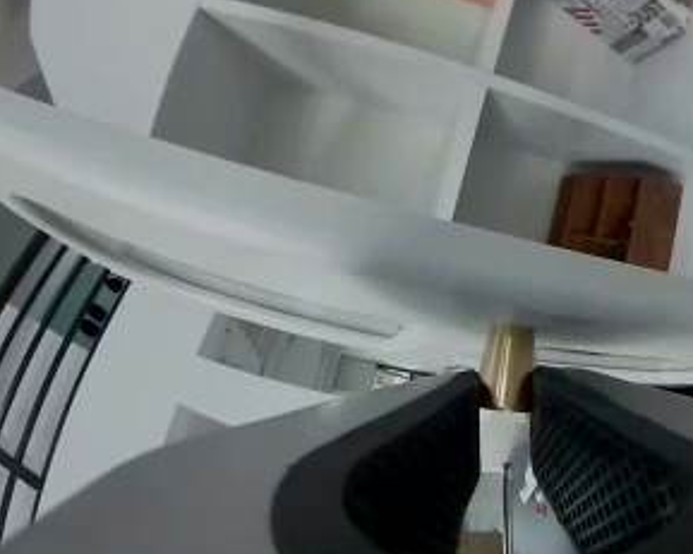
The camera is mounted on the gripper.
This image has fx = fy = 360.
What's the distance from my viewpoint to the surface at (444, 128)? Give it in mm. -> It's 528 mm away.
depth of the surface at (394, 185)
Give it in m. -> Approximately 0.565 m.
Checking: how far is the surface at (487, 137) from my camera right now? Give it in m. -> It's 0.484 m away.
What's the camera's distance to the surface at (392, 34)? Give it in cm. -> Estimated at 50.4 cm.
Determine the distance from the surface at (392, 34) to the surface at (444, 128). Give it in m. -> About 0.178 m.
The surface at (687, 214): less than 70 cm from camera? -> Yes.
